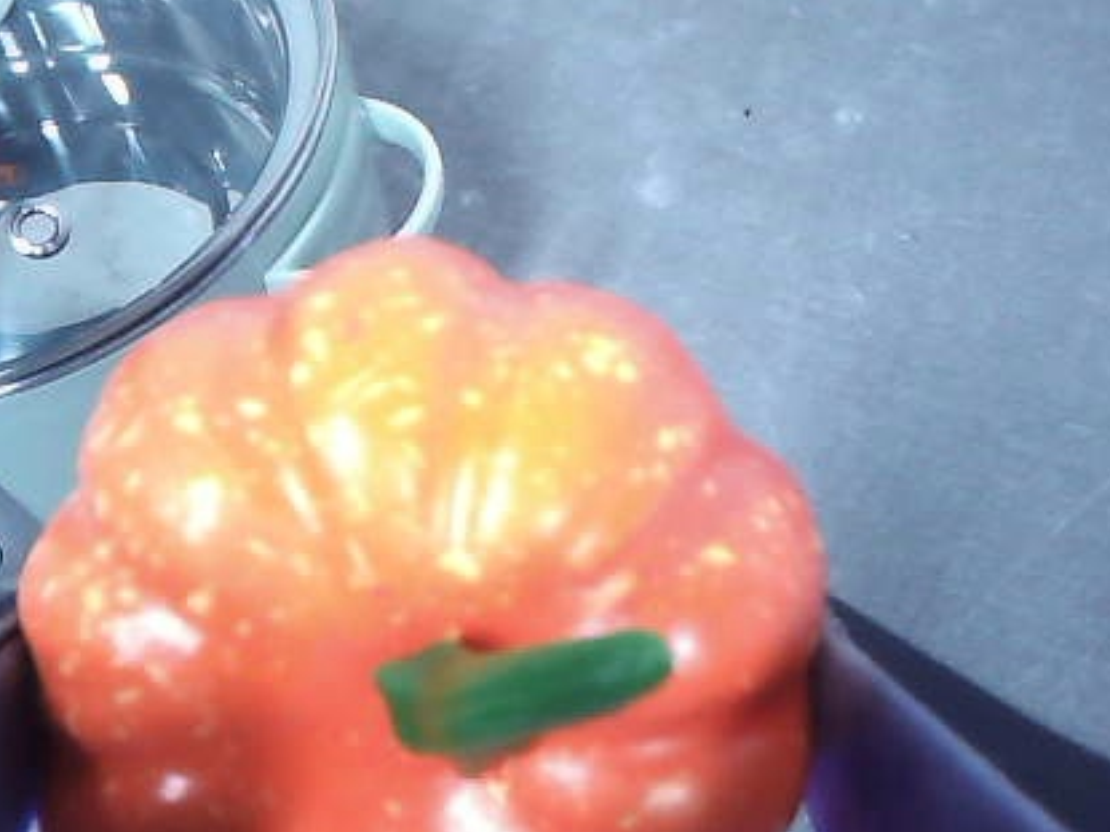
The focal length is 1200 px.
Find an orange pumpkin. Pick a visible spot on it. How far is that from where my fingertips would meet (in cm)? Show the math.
Where the fingertips would meet: at (421, 611), depth ~ 13.4 cm
Orange pumpkin: at (415, 654), depth ~ 9.6 cm
Forward = object depth - fingertip depth = 9.6 - 13.4 = -3.8 cm
Right of the fingertips ~ 0.0 cm
Down from the fingertips ~ -0.4 cm
Distance = sqrt(forward**2 + right**2 + down**2) = sqrt((-3.8)**2 + 0.0**2 + (-0.4)**2) = 3.8 cm
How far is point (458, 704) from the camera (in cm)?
9.2
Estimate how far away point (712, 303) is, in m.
0.47
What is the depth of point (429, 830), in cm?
9.4
